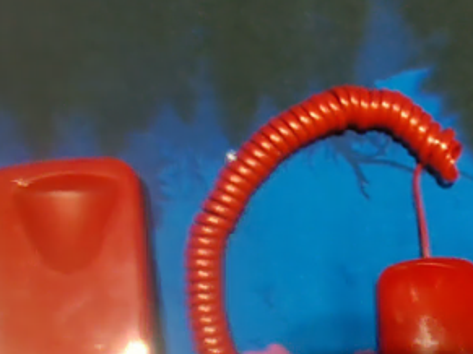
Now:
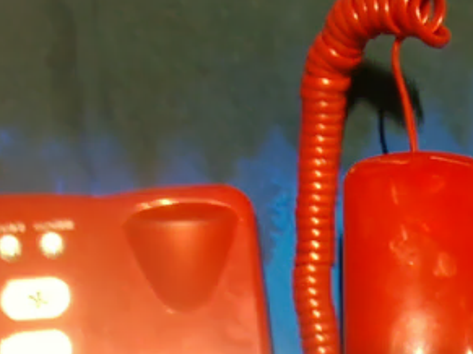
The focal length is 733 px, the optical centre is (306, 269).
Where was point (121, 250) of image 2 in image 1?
[8, 218]
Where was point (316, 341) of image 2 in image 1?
[198, 302]
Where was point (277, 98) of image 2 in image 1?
[163, 72]
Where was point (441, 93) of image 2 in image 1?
[320, 68]
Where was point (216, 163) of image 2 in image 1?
[106, 134]
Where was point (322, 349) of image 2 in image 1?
[204, 309]
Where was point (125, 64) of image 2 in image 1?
[17, 39]
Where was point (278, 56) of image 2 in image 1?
[164, 31]
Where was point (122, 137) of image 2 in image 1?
[15, 109]
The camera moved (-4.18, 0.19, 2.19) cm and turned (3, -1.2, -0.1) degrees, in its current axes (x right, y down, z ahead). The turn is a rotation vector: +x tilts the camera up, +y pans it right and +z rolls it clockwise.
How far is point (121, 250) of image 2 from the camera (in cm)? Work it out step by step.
Same point in image 1: (8, 218)
Lens distortion: small
Corrected for the turn = (8, 218) rotated by (-3, 1.2, 0.1) degrees = (26, 256)
Parallax in x = 26 - 121 = -95 px
Pixels from centre = 26 - 306 = -280 px
Depth = (focal length × move right - pixels from centre × move ahead) / parallax = (733 × (-4.18) - (-280) × 2.19) / (-95) = (-3063.94 - (-613.2)) / (-95) = -2450.74 / (-95) = 25.8 cm
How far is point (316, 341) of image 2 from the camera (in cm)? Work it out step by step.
Same point in image 1: (198, 302)
Lens distortion: small
Corrected for the turn = (198, 302) rotated by (-3, 1.2, 0.1) degrees = (213, 340)
Parallax in x = 213 - 316 = -103 px
Pixels from centre = 213 - 306 = -93 px
Depth = (focal length × move right - pixels from centre × move ahead) / parallax = (733 × (-4.18) - (-93) × 2.19) / (-103) = (-3063.94 - (-203.67)) / (-103) = -2860.27 / (-103) = 27.8 cm
